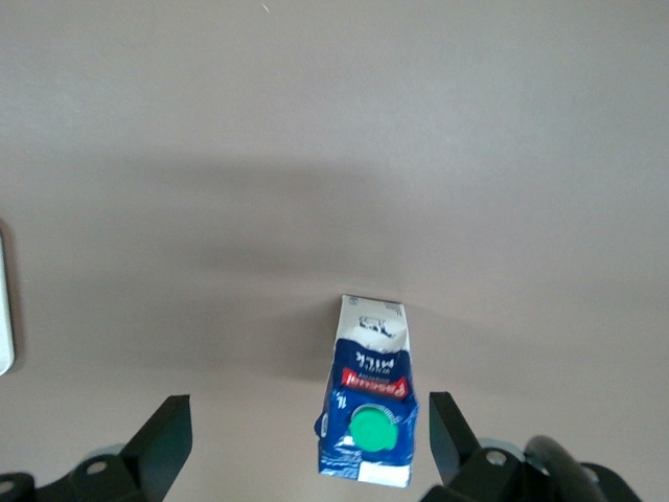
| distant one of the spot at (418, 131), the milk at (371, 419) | The spot at (418, 131). |
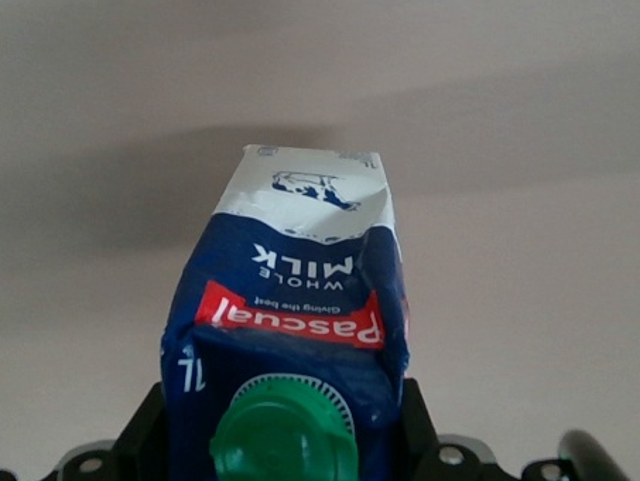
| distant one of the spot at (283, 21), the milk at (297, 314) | The spot at (283, 21). |
